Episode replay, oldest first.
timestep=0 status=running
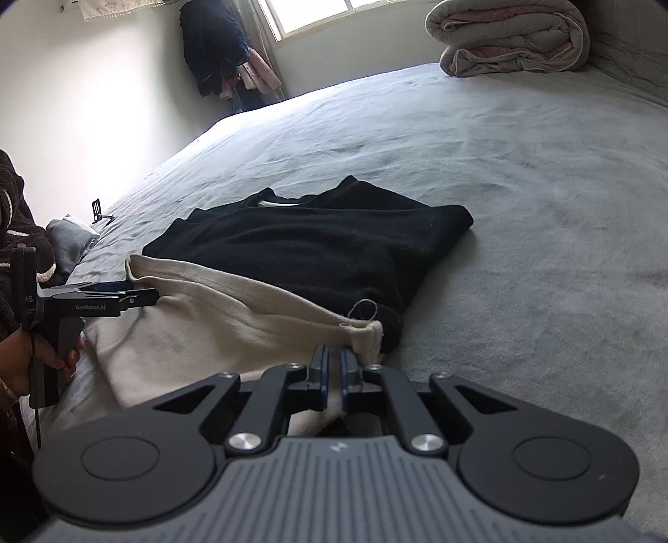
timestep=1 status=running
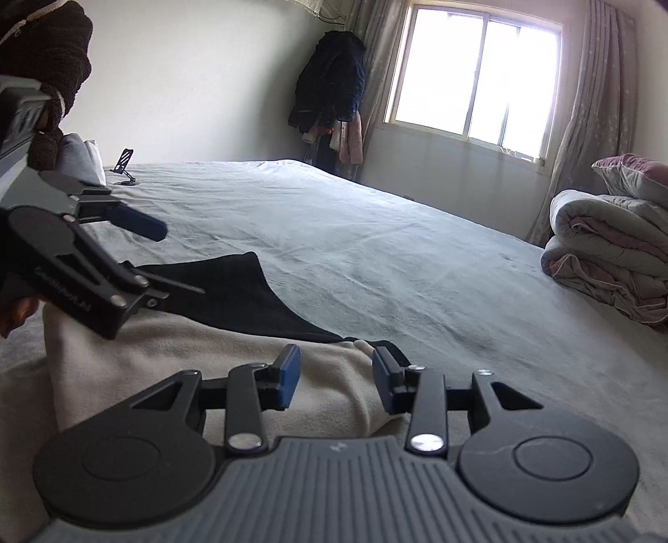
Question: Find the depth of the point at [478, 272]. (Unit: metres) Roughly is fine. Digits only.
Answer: 0.6

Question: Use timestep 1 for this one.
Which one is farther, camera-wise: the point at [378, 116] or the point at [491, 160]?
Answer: point at [378, 116]

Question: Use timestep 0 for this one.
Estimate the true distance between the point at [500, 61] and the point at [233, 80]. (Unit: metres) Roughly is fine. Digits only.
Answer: 2.3

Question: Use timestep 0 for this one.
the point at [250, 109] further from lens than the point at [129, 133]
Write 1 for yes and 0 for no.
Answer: 1

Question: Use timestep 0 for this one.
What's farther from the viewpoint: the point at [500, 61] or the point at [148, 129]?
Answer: point at [148, 129]

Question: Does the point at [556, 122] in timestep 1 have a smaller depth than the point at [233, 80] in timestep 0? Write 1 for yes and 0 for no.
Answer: 1

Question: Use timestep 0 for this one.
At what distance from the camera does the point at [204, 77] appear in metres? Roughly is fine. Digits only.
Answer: 2.0

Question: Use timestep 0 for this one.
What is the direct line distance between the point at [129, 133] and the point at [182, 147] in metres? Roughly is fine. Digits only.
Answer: 0.5

